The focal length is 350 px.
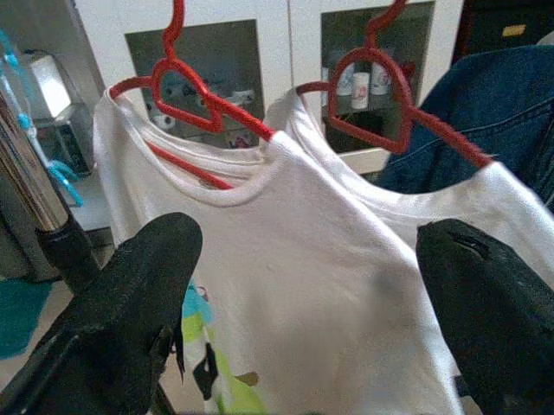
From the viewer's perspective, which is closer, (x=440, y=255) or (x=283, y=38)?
(x=440, y=255)

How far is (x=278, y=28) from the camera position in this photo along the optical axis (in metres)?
0.704

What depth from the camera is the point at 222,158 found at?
22.8 centimetres

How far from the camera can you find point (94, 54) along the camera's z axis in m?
0.632

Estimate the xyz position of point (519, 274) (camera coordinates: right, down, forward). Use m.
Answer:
(0.046, 0.013, 0.069)

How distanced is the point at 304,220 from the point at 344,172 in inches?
3.08

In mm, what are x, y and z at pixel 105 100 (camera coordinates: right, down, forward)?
(-139, -84, 277)

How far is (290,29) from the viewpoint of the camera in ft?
2.333

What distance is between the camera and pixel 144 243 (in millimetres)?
79

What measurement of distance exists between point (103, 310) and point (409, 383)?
0.131m

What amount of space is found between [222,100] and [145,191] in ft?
0.447

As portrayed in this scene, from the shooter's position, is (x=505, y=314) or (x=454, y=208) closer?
(x=505, y=314)

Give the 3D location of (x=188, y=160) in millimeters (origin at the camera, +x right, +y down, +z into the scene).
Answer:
(-65, -32, 246)

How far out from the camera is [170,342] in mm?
81

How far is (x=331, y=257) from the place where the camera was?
17.8 centimetres

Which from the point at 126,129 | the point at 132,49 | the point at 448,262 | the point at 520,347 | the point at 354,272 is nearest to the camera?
the point at 520,347

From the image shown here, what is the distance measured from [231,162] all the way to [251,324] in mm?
141

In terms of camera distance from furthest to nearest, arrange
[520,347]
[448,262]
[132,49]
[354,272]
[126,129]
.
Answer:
[132,49] → [126,129] → [354,272] → [448,262] → [520,347]

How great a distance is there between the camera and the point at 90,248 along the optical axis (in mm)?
282

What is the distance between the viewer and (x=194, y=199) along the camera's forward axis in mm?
252

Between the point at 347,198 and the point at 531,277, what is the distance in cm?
9.1

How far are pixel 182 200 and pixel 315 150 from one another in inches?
4.12

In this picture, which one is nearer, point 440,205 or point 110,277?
point 110,277
